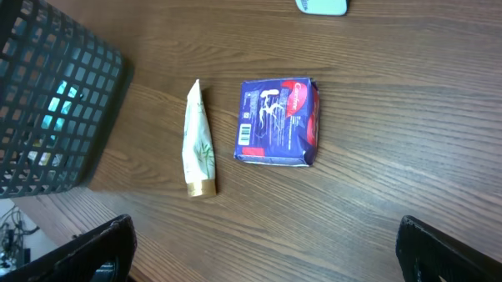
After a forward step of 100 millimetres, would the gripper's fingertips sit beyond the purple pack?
Nope.
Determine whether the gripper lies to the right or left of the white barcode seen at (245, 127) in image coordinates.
right
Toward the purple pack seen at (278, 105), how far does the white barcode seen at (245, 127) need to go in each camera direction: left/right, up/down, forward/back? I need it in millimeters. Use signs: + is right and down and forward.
[51, -32, -24]
